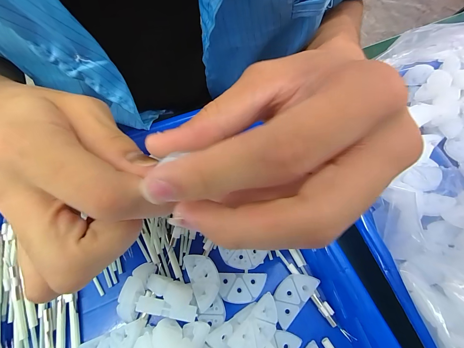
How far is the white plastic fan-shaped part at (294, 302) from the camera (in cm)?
16.5
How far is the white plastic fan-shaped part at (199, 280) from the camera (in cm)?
16.5
